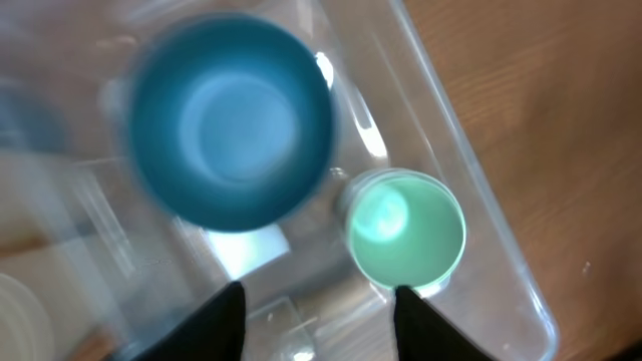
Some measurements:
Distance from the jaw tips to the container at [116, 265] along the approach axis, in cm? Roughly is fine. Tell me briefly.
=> Looks like 20 centimetres.
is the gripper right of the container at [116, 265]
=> yes
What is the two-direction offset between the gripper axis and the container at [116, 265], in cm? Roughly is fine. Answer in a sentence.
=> Move 22 centimetres left and 16 centimetres down.
